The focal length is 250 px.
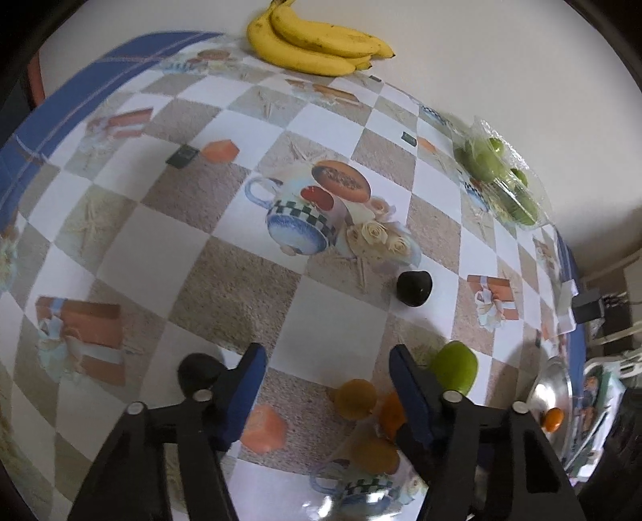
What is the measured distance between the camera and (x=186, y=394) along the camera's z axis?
0.101 meters

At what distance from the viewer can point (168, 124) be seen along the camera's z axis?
0.514 feet

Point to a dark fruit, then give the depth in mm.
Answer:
(199, 371), 104 mm

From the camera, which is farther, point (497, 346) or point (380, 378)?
point (497, 346)

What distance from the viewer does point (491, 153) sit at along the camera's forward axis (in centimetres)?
24.1

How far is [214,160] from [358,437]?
22.5cm

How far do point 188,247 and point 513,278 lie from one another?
1.115 feet

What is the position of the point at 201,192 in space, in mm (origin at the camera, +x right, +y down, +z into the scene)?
(-88, -64, 151)

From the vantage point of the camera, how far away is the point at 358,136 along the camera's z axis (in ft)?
0.716

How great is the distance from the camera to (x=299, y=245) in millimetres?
164

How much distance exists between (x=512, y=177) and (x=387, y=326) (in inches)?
11.01

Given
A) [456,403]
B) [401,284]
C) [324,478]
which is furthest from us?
[401,284]

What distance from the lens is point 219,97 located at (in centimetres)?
18.2

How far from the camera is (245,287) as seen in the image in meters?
0.144

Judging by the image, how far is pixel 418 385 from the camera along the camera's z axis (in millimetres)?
83

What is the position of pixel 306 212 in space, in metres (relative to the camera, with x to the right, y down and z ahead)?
(-0.013, -0.050, 0.172)

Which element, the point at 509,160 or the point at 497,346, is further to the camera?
the point at 509,160

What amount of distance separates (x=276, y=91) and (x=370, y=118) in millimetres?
112
